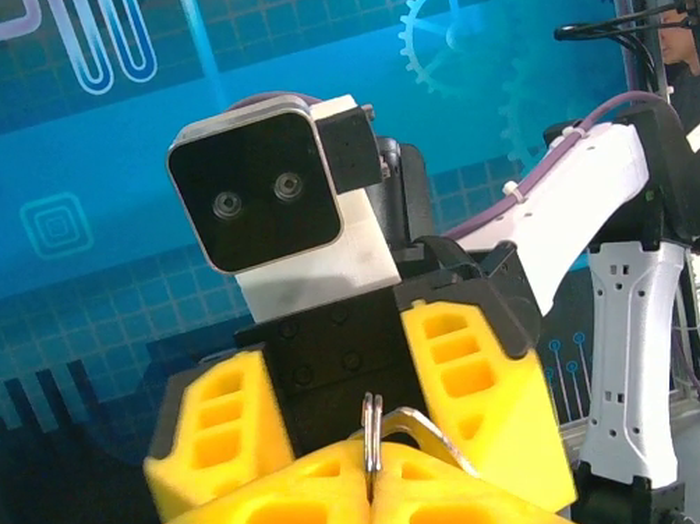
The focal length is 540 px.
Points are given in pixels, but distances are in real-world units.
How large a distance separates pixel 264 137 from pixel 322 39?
0.567m

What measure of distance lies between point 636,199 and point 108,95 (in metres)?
0.587

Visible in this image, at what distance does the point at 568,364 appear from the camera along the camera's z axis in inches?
29.80

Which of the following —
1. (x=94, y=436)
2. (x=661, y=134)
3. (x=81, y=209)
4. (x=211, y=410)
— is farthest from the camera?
(x=94, y=436)

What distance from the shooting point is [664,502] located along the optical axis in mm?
410

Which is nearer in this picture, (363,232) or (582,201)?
(363,232)

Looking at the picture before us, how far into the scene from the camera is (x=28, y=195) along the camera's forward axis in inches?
26.55

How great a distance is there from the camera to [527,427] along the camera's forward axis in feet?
0.333

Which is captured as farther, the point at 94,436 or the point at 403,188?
the point at 94,436

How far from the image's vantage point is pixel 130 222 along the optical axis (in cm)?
69.0

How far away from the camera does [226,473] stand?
4.20 inches

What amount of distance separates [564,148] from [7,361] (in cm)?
71.5

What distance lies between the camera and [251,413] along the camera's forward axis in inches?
4.86

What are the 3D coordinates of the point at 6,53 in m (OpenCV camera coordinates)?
(-0.400, -0.242, 0.642)

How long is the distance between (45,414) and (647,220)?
2.468ft

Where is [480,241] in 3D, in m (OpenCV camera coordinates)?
(0.080, -0.012, 0.332)

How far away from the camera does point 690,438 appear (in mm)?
676

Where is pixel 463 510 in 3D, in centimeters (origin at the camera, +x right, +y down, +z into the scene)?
(1.5, 3.2, 6.9)

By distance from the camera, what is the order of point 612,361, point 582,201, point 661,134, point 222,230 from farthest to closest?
point 612,361
point 661,134
point 582,201
point 222,230

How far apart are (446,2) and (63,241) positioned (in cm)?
56.3

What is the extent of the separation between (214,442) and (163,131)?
24.42 inches

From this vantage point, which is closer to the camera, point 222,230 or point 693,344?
point 222,230

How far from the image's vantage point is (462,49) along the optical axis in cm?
68.0
